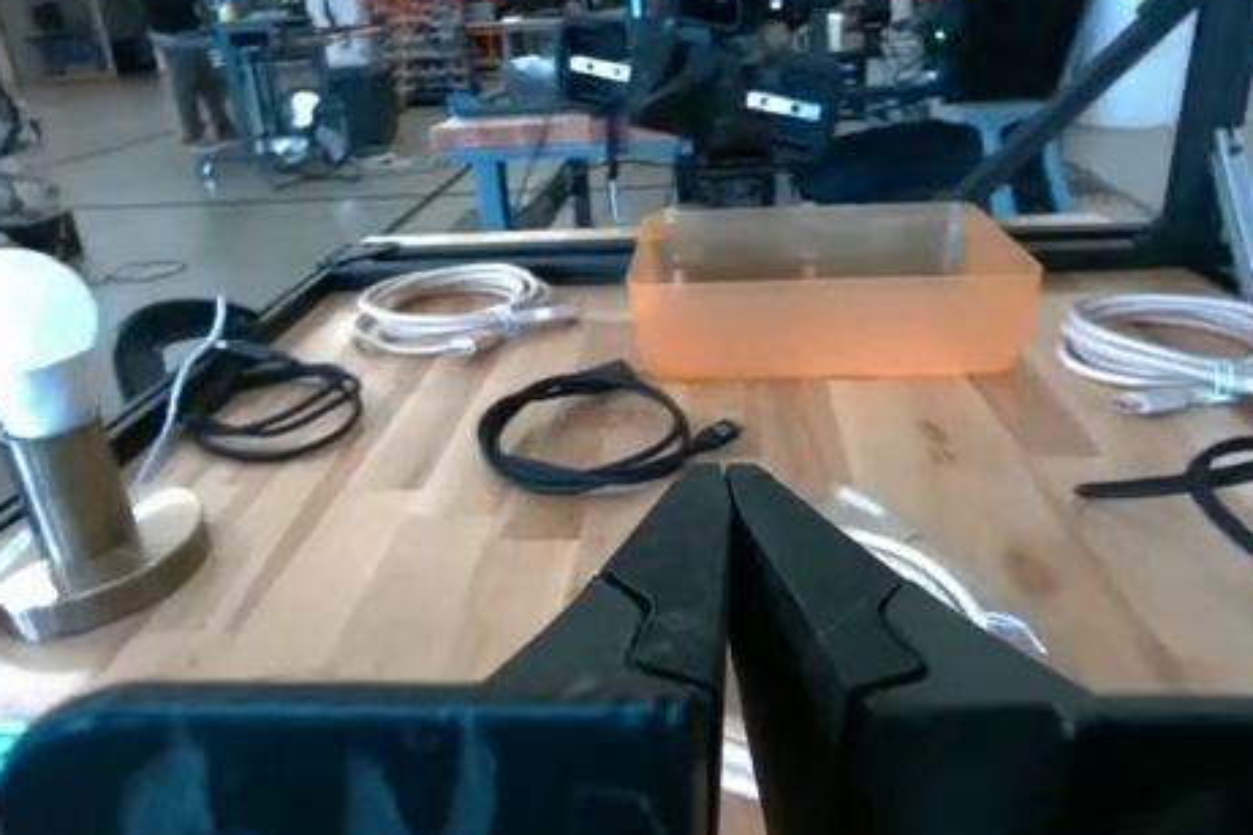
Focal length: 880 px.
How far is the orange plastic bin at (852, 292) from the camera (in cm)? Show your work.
Actual span: about 24.3 cm
Edge pixels: (629, 294), (1036, 289)
Span in the image = sqrt((1036 - 629)^2 + (294 - 289)^2) = 407 px
Distance from the camera = focal length * actual span / span in the image = 880 * 24.3 / 407 = 52.5 cm
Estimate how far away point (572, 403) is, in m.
0.548
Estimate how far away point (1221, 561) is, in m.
0.369
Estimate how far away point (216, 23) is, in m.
4.578
